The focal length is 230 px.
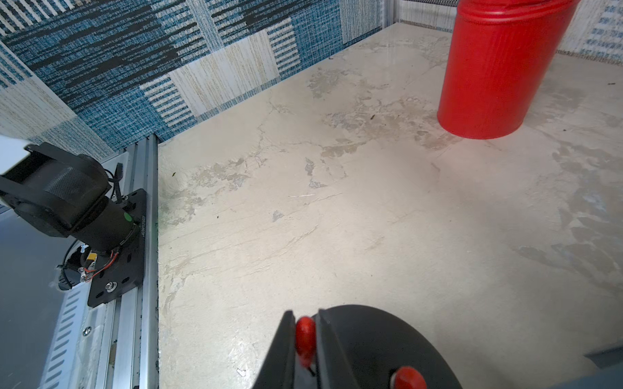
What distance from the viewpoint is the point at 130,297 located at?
0.979ft

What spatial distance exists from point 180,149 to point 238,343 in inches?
16.56

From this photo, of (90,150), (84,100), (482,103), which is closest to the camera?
(482,103)

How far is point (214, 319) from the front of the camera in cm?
25.4

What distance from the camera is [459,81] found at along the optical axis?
297 mm

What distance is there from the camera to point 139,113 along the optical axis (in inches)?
21.62

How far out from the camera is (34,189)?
9.87 inches

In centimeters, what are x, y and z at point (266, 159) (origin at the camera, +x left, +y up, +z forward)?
(8.1, 5.8, 40.9)

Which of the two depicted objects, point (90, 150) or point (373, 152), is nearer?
point (373, 152)

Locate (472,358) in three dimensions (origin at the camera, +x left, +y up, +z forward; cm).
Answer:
(-12.9, -12.3, 18.7)

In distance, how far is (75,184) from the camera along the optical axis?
0.902ft

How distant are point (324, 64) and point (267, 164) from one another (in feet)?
1.16

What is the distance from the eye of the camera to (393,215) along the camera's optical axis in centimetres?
28.2

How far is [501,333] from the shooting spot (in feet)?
0.63

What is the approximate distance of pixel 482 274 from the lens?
223mm

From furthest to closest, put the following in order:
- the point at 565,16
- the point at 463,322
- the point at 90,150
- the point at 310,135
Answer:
the point at 90,150 > the point at 310,135 > the point at 565,16 > the point at 463,322

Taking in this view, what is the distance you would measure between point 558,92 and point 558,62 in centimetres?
8.7

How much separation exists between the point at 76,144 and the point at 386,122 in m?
0.69

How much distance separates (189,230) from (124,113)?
15.48 inches

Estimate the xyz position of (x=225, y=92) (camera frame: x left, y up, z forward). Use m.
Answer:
(0.229, 0.254, 0.608)

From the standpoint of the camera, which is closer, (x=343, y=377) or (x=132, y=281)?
(x=343, y=377)

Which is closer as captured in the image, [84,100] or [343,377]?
[343,377]

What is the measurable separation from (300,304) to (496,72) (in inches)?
12.70
